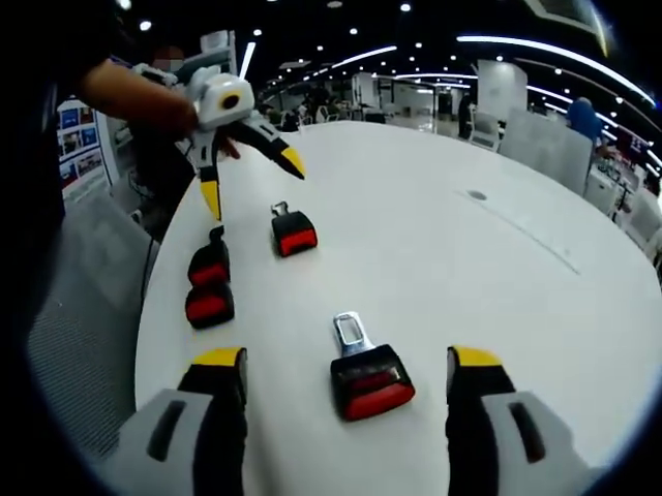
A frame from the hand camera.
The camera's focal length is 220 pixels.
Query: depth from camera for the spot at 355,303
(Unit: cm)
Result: 20.3 centimetres or so.
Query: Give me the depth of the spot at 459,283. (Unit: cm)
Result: Depth: 20.7 centimetres.
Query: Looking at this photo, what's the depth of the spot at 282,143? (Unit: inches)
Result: It's about 10.2 inches away.
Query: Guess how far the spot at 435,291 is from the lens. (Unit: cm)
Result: Somewhere near 20.4 centimetres.
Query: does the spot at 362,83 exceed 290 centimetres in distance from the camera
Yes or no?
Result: Yes.
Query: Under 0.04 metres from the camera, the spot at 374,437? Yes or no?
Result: No.
